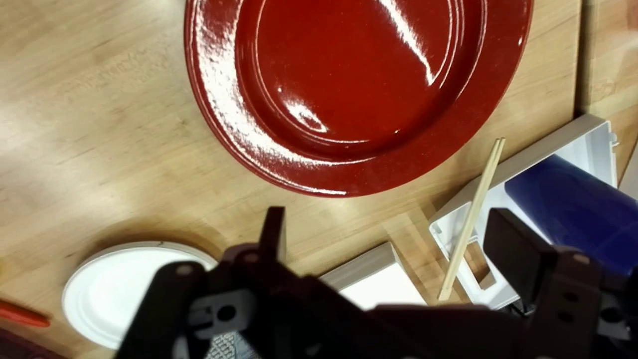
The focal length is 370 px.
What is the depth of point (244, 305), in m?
0.113
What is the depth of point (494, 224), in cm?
15.3
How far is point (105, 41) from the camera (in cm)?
25.0
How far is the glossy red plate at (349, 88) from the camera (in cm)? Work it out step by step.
Actual span ≈ 24.6 cm
Opposite edges: (196, 98), (500, 98)
Span in the image = 500 - 196 = 304 px
Distance = focal length * actual span / span in the image = 370 * 24.6 / 304 = 29.9 cm
